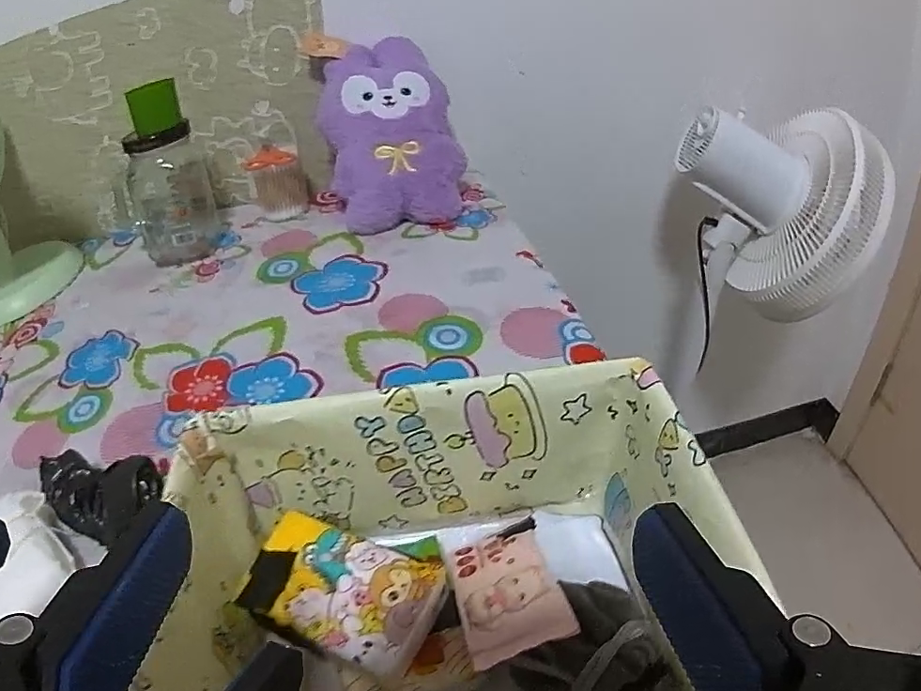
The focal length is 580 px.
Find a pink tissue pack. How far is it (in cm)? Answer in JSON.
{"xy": [510, 588], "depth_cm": 21.0}
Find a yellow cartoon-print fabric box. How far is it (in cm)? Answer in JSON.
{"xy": [415, 447], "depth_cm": 23.8}
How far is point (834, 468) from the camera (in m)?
1.091
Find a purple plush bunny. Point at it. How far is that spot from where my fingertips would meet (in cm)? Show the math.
Where the fingertips would meet: at (415, 508), depth ~ 12.9 cm
Purple plush bunny: at (398, 131), depth ~ 54.1 cm
Ahead = object depth - fingertip depth = 54.1 - 12.9 = 41.2 cm
Right of the fingertips ~ -1.3 cm
Down from the fingertips ~ -25.0 cm
Distance = sqrt(ahead**2 + right**2 + down**2) = sqrt(41.2**2 + (-1.3)**2 + (-25.0)**2) = 48.2 cm
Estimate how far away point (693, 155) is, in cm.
59.0
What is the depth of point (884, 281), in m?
0.885
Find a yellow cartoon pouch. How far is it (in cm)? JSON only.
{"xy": [360, 596], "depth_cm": 20.2}
